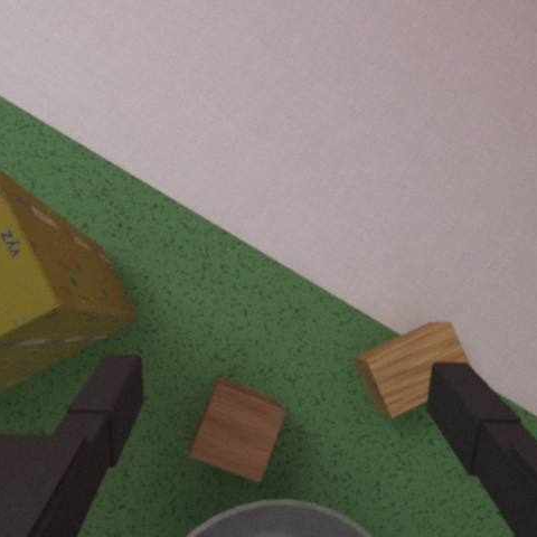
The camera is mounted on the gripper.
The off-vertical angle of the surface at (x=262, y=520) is 45°.
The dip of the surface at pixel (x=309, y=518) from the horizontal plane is 54°.
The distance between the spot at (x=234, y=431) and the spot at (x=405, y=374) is 4 inches.
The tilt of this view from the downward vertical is 10°.
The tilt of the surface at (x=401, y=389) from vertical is 90°.
